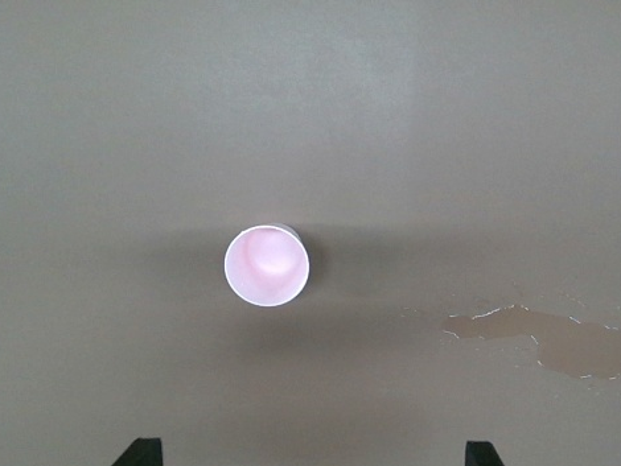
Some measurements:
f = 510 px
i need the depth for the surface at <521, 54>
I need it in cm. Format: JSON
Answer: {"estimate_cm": 51.0}
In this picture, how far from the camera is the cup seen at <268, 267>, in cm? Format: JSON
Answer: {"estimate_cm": 54.8}
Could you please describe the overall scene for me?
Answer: The camera looks down on a plain grey surface with a single round cup, pale pink inside with a white rim, standing near the middle. To the right, part of the surface looks chipped or worn, showing an irregular brown patch with whitish edges. Two dark gripper tips are visible along the bottom edge.
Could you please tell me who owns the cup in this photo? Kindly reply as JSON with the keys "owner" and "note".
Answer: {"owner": null, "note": "I'm sorry, but the photo can't show who owns the cup."}
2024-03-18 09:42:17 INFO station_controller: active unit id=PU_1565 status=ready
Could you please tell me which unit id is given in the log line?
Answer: The unit id is PU_1565.
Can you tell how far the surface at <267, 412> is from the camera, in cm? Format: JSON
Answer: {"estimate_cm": 58.5}
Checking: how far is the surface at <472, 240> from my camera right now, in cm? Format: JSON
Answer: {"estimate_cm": 54.4}
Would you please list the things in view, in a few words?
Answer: A cup, a grey surface with a worn brown patch, and two dark gripper tips.
